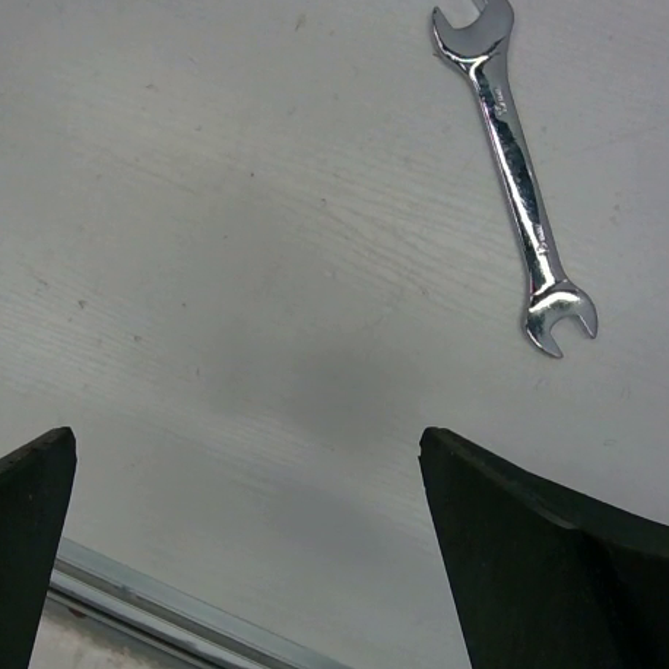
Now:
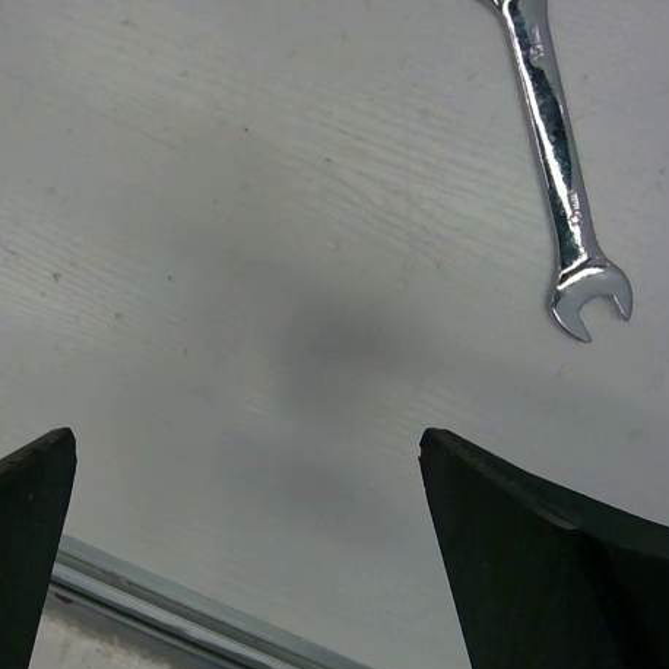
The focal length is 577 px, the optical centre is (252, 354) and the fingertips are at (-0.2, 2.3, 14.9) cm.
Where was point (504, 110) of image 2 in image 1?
[476, 156]
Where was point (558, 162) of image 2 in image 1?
[524, 200]
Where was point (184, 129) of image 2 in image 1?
[198, 175]
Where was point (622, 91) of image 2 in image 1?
[576, 140]
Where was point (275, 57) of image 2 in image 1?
[277, 114]
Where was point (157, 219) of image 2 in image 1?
[173, 253]
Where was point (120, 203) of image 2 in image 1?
[141, 239]
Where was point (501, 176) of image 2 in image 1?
[476, 212]
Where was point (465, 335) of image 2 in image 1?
[449, 354]
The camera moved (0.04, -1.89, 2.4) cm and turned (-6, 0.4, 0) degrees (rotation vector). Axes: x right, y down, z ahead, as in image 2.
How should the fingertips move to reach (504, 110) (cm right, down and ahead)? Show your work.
Same point in image 1: (476, 156)
Lens distortion: small, but the point shifts too little to triangulate reliably
Estimated depth ~ 21.0 cm
Right of the camera ~ 9.3 cm
Down from the camera ~ -9.0 cm
From the fingertips = (right, down, depth) - fingertips = (9.3, -9.0, 21.0) - (-0.2, 2.3, 14.9) = (9.5, -11.3, 6.1) cm
Would the fingertips close on that exact spot? no
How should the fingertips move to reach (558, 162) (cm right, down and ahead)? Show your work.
Same point in image 1: (524, 200)
Lens distortion: small
Without the rotation = (524, 200) rotated by (6, -0.4, 0) degrees = (528, 134)
Parallax in x = 528 - 558 = -30 px
Pixels from centre = 528 - 252 = 276 px
Depth = (focal length * move right - pixels from centre * move ahead) / parallax = (577 * 0.04 - 276 * 2.4) / (-30) = (23.08 - 662.4) / (-30) = -639.32 / (-30) = 21.3 cm
Right of the camera ~ 11.4 cm
Down from the camera ~ -7.2 cm
From the fingertips = (right, down, depth) - fingertips = (11.4, -7.2, 21.3) - (-0.2, 2.3, 14.9) = (11.6, -9.5, 6.4) cm
Would the fingertips close on that exact spot? no
